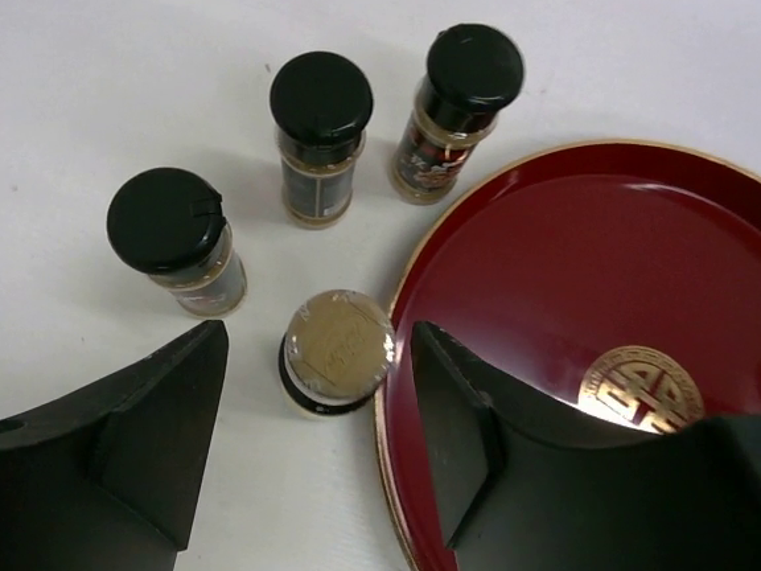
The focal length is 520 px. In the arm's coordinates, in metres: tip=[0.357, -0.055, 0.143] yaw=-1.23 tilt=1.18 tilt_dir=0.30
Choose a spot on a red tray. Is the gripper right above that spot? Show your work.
Red tray: pixel (600, 268)
Where the gripper would land: (317, 333)
Error right in the image ~ 0.174 m
Error up in the image ~ 0.062 m
Image right, in the arm's axes = (cos(yaw), sin(yaw)) = (cos(-1.23), sin(-1.23)) = (0.334, -0.942)
Image up, in the arm's axes = (-sin(yaw), cos(yaw)) = (0.942, 0.334)
Move = error right * image right + error up * image up = 0.174 * (0.334, -0.942) + 0.062 * (0.942, 0.334) = (0.117, -0.143) m
Goal = tip + move = (0.357, -0.055) + (0.117, -0.143) = (0.474, -0.198) m
Distance to move = sqrt(0.117**2 + (-0.143)**2) = 0.185 m
Lined up (within 0.02 m)? 0.185 >= 0.02, so no
